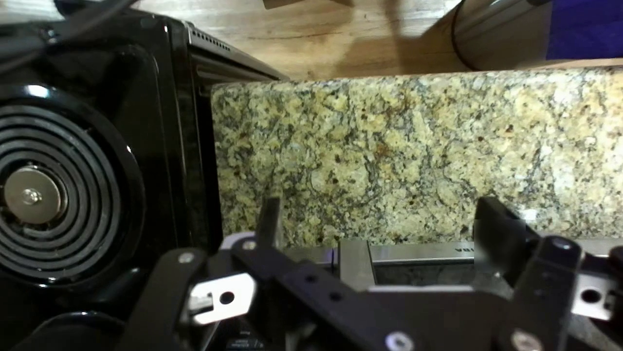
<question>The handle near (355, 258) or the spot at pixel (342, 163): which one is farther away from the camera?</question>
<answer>spot at pixel (342, 163)</answer>
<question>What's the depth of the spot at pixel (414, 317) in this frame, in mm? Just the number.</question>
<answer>87</answer>
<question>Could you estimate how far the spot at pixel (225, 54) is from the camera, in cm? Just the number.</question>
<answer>50.7</answer>
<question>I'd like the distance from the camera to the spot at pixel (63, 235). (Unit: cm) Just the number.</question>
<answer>38.4</answer>
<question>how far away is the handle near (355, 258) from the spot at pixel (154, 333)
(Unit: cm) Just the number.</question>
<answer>22.1</answer>
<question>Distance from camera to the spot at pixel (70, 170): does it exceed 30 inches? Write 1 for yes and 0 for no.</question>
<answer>0</answer>
